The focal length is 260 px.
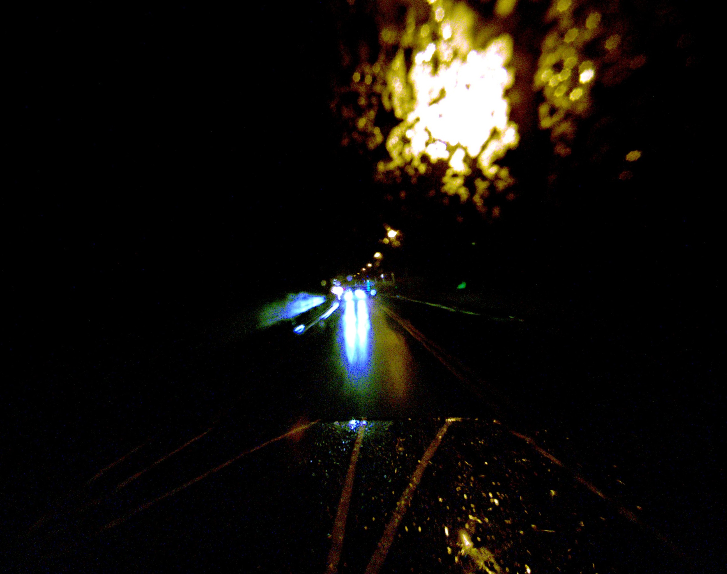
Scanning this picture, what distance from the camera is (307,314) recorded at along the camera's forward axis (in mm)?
14787

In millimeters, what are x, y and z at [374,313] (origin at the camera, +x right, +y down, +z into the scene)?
(614, 1467, 16111)

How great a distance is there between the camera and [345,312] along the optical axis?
56.5 feet

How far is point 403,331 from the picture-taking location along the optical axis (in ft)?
30.9

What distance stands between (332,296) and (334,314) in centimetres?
1869

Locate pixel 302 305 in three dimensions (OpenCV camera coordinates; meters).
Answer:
(-3.63, 0.91, 14.77)

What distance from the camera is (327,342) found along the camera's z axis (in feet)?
26.0

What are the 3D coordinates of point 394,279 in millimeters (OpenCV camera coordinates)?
(5184, -1887, 44604)

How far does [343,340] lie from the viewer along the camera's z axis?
26.9ft

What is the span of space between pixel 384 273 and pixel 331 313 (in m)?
36.7

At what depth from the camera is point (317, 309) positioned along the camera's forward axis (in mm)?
17954

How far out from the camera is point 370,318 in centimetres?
1357

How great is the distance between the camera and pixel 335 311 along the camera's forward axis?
1776cm

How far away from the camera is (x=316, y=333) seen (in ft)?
31.5

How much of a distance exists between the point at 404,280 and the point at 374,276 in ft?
103
